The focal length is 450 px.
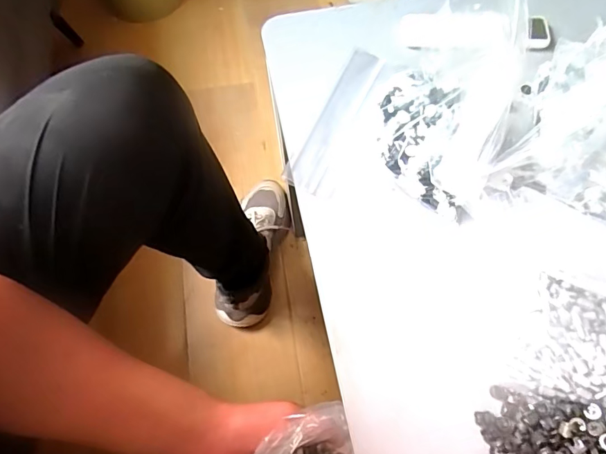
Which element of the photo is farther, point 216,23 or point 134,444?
point 216,23

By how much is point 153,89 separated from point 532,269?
0.382m

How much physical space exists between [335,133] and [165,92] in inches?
6.93

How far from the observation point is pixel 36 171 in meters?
0.378

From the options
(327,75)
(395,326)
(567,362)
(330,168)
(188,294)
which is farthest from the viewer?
(188,294)

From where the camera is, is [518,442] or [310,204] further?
[310,204]

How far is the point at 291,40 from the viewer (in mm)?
586

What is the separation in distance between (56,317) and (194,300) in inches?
19.45

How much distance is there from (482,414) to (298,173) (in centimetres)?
27.8

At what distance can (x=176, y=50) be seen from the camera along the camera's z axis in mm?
1243

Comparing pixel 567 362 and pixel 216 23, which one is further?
pixel 216 23

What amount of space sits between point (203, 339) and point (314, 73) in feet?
1.767

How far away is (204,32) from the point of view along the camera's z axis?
1224 mm

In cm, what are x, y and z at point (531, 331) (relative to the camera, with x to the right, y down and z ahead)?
(19.6, 8.9, 38.0)

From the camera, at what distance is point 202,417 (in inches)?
15.91

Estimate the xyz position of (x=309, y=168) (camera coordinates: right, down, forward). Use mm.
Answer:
(7, -61, 470)

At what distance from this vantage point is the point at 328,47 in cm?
60.2

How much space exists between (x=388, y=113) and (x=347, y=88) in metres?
0.088

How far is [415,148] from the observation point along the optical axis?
42.6 cm

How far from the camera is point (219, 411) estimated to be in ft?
1.350

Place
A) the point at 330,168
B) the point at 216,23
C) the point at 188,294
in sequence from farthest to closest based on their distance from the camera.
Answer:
the point at 216,23 > the point at 188,294 > the point at 330,168

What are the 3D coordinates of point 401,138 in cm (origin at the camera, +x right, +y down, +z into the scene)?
(9.6, -8.6, 43.6)

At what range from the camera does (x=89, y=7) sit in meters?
1.221
